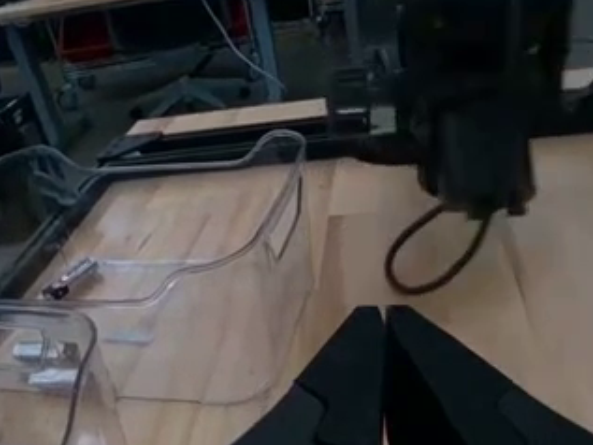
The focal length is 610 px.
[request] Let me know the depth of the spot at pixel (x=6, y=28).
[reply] 3083 millimetres or so.
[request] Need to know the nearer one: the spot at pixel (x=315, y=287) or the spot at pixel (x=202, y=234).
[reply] The spot at pixel (x=315, y=287).
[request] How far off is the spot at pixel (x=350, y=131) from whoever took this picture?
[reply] About 467 millimetres.
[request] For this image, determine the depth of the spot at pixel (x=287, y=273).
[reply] The depth is 467 millimetres.
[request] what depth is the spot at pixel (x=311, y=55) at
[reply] Close to 3566 millimetres.
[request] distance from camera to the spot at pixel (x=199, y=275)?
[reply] Its depth is about 484 millimetres.
